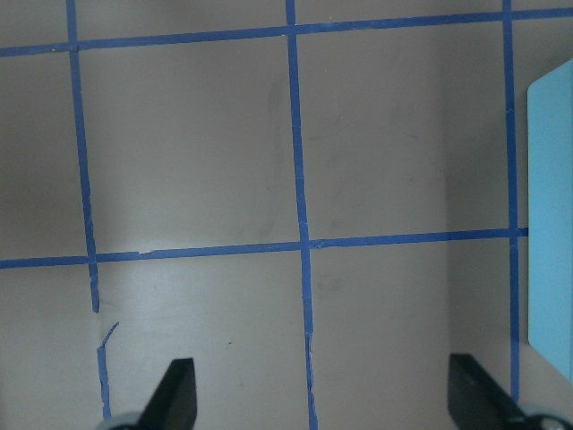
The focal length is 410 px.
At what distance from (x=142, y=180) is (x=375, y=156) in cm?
26.6

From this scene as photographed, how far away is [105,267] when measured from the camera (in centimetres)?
48.2

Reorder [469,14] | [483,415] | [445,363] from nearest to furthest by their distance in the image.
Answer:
[483,415], [469,14], [445,363]

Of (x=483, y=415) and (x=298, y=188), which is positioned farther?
(x=298, y=188)

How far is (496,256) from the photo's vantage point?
0.48m

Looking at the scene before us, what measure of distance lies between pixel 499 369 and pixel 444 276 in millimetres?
131

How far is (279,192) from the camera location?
0.47 m

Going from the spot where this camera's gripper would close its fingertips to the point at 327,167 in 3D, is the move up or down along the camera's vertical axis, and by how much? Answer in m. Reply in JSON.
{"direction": "up", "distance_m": 0.111}

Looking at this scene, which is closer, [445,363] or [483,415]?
[483,415]

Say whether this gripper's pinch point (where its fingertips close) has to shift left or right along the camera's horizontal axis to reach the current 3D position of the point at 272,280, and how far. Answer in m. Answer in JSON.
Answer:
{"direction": "left", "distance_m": 0.033}

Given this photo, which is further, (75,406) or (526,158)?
(75,406)

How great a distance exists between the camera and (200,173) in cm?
47.1

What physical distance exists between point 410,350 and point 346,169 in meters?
0.23

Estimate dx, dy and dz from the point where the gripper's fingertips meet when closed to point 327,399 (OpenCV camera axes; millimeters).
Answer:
(31, 162, 333)

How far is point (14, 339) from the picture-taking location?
491mm

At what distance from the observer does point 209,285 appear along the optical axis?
48.3 cm

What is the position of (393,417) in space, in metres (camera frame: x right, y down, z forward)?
(0.121, 0.245, 0.494)

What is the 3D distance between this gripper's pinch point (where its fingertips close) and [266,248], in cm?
32.2

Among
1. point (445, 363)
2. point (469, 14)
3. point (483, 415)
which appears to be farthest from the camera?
point (445, 363)

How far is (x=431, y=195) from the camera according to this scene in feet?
1.54

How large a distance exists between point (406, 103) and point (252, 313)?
299 millimetres

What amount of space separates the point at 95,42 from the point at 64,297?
0.29 m

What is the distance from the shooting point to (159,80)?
0.46m

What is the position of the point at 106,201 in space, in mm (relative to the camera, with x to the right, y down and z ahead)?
(-212, -13, 475)

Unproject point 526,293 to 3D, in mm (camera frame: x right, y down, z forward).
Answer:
(273, 94, 479)

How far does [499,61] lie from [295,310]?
363 millimetres

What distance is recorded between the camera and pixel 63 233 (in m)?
0.48
